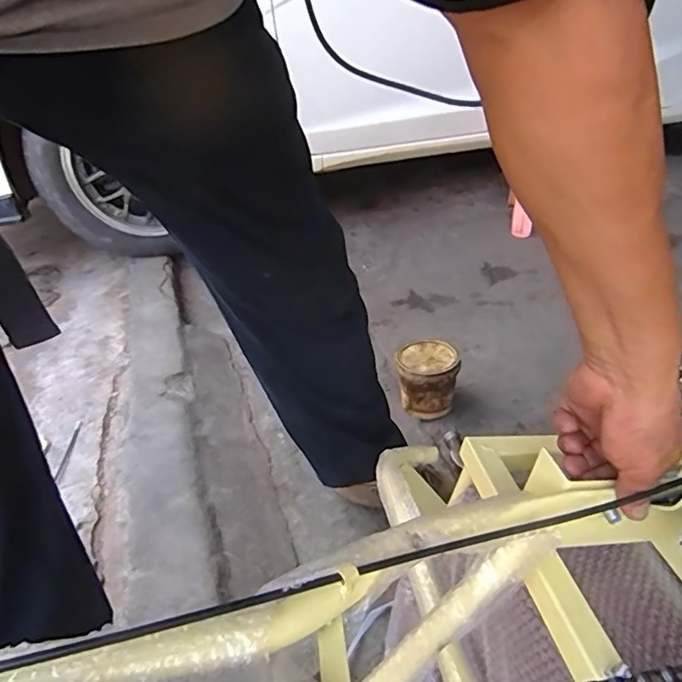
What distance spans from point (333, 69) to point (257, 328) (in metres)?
1.078

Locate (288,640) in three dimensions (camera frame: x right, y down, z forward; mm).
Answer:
(-27, 154, 271)

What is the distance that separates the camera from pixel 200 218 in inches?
18.47

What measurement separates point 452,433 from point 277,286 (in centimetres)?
55.3

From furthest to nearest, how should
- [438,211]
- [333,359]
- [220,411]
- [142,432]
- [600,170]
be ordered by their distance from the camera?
[438,211] > [220,411] > [142,432] > [333,359] > [600,170]

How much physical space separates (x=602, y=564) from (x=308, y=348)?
1.125 ft

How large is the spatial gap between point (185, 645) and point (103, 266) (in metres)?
1.515

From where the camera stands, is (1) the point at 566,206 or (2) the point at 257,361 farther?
(2) the point at 257,361

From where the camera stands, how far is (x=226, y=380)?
46.35 inches

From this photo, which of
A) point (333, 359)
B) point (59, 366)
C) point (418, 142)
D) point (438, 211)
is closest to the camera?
point (333, 359)

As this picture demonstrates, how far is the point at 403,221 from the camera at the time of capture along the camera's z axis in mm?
1908

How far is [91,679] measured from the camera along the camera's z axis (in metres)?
0.234

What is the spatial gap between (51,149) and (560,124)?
4.903 feet

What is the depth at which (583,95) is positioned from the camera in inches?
9.33

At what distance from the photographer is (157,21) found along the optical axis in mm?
372

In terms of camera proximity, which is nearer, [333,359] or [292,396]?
[333,359]

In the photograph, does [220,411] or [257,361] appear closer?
[257,361]

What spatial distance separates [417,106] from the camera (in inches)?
53.29

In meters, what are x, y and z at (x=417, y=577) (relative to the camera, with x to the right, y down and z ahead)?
(0.075, 0.232, 0.509)

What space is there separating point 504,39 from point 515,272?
1294mm

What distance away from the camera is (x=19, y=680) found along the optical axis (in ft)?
0.757

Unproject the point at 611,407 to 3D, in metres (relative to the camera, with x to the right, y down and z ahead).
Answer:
(0.172, 0.042, 0.325)

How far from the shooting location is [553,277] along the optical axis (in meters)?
1.391
